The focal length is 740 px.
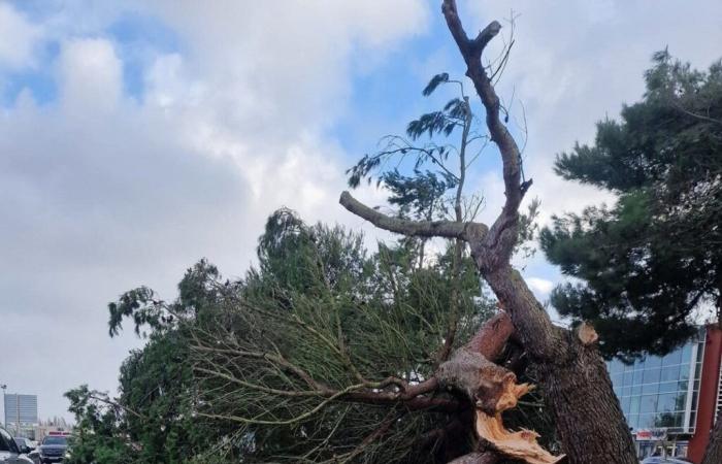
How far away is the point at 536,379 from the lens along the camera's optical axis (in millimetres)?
5582

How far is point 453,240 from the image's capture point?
7.07 metres

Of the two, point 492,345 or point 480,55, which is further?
point 492,345

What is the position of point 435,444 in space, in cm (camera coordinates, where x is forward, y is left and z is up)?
(648, -65, -186)

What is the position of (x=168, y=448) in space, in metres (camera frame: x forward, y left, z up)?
(6.70, 1.74, -1.95)

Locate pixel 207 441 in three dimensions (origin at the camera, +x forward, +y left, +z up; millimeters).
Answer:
(6496, 1343, -1840)

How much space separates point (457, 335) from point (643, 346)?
4.70 meters

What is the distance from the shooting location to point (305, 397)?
5984 mm

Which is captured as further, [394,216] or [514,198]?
[394,216]

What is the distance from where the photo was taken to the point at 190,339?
7012mm

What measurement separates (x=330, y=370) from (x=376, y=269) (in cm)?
135

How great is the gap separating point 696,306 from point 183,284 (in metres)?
6.70

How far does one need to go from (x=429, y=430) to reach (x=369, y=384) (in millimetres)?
1026

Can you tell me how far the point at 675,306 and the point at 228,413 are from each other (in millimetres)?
6349

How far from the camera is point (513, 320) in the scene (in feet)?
18.2

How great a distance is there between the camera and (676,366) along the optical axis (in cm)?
2766

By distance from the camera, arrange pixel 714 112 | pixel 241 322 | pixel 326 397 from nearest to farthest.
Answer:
pixel 326 397
pixel 241 322
pixel 714 112

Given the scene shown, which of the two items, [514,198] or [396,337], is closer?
[514,198]

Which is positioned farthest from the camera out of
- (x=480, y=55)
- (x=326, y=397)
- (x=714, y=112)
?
(x=714, y=112)

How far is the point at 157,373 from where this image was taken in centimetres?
728

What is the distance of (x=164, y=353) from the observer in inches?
288

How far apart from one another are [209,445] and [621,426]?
341 cm

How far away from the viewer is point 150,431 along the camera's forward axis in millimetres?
7039
